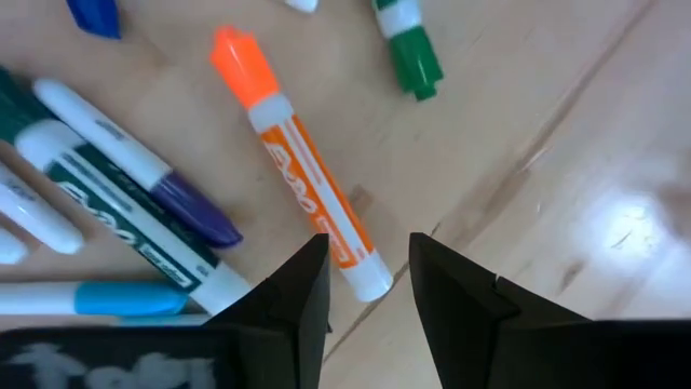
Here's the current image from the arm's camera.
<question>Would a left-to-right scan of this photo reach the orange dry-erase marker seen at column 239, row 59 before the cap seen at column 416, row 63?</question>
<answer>yes</answer>
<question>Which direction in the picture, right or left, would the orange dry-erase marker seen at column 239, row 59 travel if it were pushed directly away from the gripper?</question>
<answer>left</answer>
